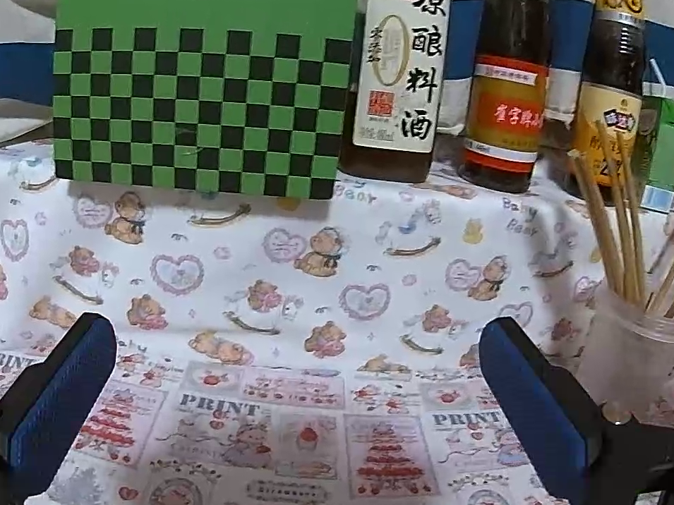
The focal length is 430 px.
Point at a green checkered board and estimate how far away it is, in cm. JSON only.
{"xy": [169, 104], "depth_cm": 23.2}
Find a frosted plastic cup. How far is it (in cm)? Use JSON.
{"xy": [632, 350], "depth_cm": 21.8}
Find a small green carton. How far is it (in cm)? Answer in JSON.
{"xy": [658, 184], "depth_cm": 30.1}
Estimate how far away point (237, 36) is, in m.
0.221
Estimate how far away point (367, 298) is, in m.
0.300
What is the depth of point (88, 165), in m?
0.242
